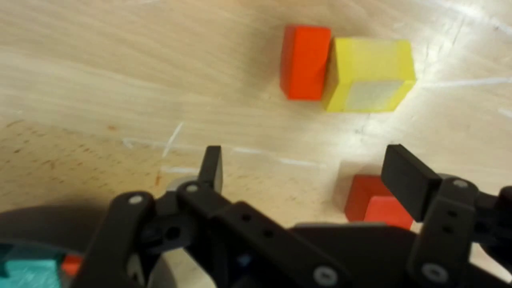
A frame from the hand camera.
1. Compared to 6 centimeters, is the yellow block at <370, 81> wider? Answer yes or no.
no
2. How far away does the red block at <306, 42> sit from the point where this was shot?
approximately 15.4 centimeters
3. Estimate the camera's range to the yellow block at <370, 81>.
approximately 14.6 centimeters
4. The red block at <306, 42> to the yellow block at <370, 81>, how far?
approximately 3.8 centimeters
